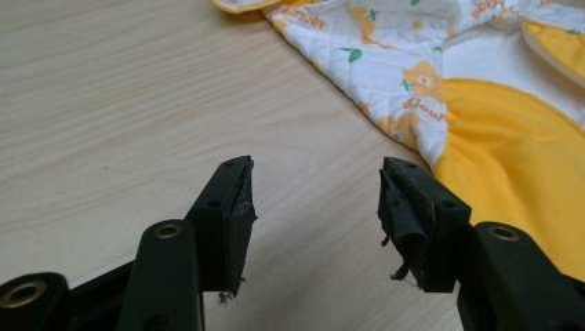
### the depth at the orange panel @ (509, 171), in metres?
0.143 m

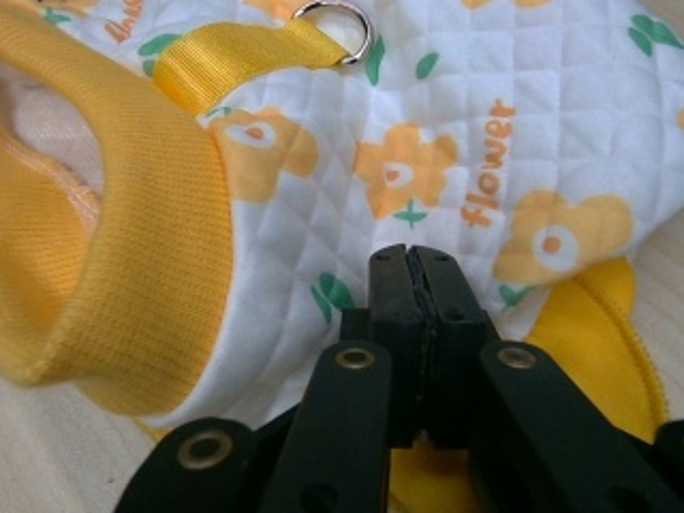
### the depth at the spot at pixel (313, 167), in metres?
0.107 m

